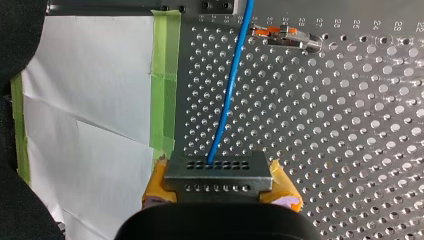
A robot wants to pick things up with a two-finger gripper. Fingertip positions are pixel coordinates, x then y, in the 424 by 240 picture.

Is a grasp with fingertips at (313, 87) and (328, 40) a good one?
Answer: No

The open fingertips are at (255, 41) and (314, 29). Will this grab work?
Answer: Yes

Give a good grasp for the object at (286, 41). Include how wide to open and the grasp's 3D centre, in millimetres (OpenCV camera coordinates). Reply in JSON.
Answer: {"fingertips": [[279, 55], [285, 13]], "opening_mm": 31, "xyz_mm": [54, -74, 238]}

